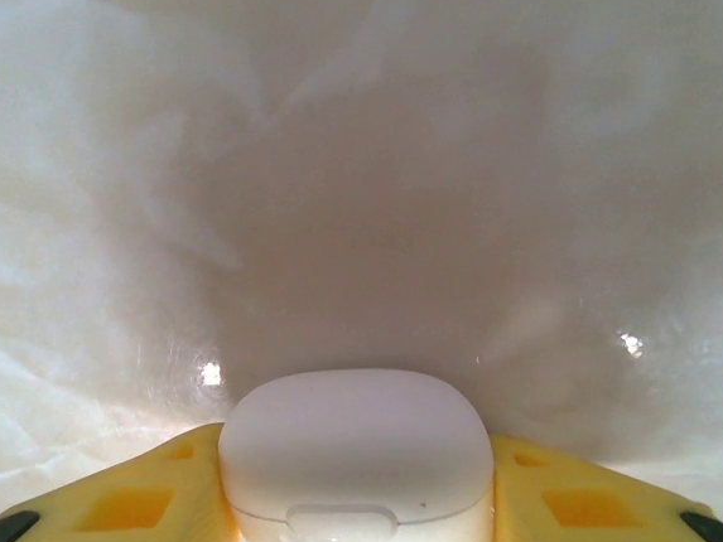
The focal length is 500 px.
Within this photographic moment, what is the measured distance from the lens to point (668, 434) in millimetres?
87

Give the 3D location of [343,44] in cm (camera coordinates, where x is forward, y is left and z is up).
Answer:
(6.5, 0.2, 3.0)

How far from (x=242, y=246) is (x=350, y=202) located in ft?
0.063

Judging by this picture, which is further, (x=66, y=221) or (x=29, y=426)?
(x=29, y=426)

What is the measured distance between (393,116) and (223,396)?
6.0 cm

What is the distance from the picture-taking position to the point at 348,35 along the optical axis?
0.212 ft

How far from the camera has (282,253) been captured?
0.080 metres

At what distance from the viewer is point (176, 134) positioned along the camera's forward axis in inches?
2.86

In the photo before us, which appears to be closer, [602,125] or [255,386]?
[602,125]

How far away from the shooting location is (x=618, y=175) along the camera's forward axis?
0.226ft

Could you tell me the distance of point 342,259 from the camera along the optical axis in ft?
0.259

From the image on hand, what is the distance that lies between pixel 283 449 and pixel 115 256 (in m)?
0.043

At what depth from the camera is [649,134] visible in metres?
0.066

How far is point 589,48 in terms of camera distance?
2.45 inches

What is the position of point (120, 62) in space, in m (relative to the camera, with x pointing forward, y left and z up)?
(0.069, 0.034, 0.029)

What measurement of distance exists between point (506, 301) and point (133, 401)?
2.90 inches

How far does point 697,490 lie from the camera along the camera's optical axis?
0.303 feet

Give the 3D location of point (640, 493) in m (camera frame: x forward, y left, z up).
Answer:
(0.069, -0.039, -0.031)

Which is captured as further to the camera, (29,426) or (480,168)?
(29,426)

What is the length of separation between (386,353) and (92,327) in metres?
0.054
